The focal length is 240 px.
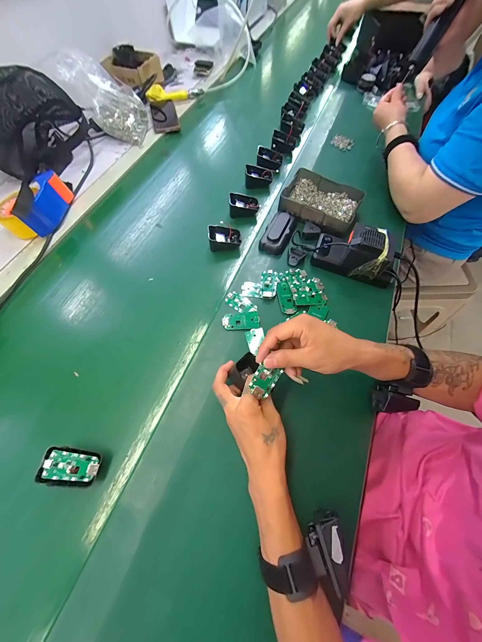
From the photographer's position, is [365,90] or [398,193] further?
[365,90]

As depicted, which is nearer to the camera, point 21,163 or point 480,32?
point 21,163

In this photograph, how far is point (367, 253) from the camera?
0.422m

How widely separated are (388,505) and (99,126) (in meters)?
1.098

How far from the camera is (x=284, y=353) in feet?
1.004

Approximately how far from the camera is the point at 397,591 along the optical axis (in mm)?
300

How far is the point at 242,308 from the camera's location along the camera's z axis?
1.449 ft

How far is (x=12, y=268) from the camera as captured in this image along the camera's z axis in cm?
50.2

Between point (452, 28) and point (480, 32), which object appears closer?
point (452, 28)

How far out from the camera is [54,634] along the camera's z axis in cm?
27.3

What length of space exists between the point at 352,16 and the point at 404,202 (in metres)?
0.949

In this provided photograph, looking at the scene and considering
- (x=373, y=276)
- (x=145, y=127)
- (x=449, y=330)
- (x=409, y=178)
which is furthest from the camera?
(x=449, y=330)

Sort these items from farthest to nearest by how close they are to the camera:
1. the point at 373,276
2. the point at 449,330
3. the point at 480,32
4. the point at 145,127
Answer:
1. the point at 449,330
2. the point at 480,32
3. the point at 145,127
4. the point at 373,276

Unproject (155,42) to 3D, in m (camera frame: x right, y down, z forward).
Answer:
(-0.346, -1.129, 0.979)

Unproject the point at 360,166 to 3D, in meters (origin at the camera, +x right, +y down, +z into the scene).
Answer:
(0.339, -0.438, 0.685)

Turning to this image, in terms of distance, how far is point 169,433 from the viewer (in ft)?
1.150

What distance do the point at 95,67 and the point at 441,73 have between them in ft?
3.236

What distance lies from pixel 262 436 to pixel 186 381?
0.148m

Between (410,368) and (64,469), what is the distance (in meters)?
0.472

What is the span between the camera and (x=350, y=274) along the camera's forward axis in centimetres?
47.0

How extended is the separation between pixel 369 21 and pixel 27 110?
3.693 feet

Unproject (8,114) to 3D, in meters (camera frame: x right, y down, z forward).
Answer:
(-0.553, -0.492, 0.576)

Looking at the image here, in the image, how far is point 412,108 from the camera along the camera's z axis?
0.786 m
